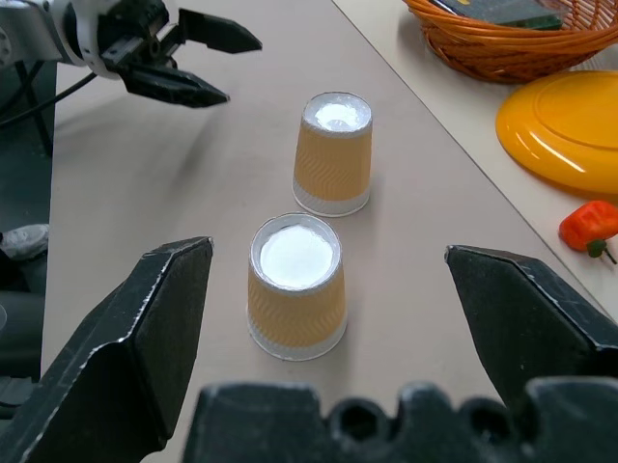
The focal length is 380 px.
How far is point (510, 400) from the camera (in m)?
0.08
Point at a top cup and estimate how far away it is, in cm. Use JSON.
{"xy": [333, 149], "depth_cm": 28.5}
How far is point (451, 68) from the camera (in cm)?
48.4
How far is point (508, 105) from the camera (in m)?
0.42
